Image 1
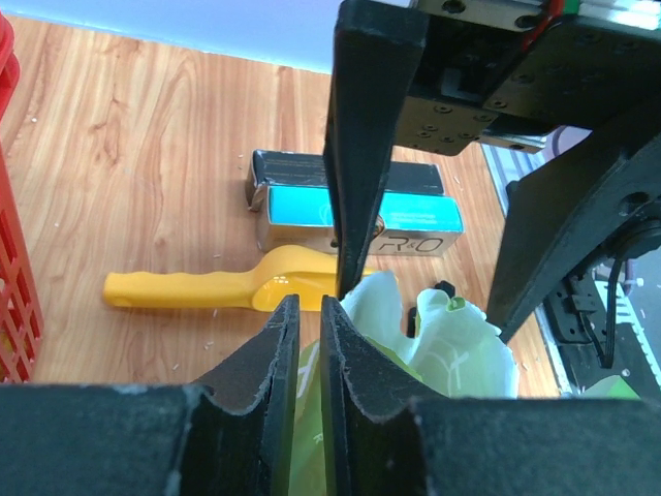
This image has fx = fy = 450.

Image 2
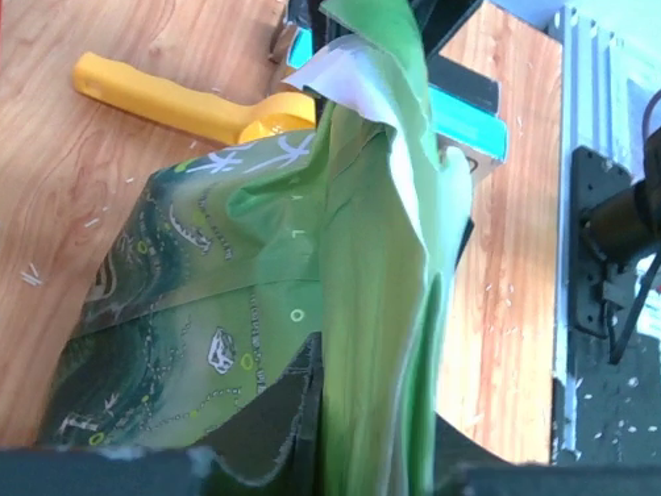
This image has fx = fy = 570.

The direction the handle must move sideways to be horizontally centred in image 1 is right.
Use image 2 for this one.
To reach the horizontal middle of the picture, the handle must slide right.
